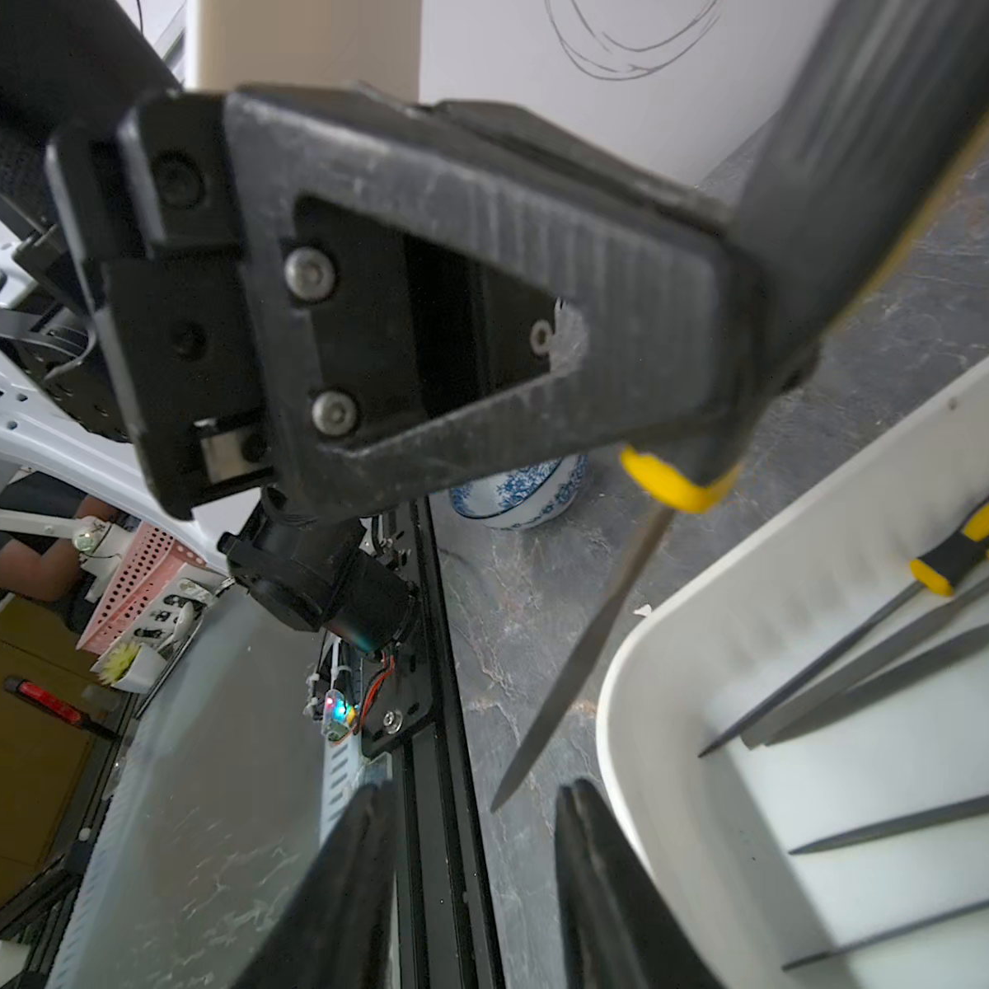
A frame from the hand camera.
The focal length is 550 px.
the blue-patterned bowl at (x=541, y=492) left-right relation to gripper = right
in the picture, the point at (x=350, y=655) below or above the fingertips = above
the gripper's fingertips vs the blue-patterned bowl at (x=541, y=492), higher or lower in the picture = lower
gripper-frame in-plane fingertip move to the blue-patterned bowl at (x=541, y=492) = 4 centimetres to the right / 7 centimetres down
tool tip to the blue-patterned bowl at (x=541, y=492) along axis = 26 centimetres
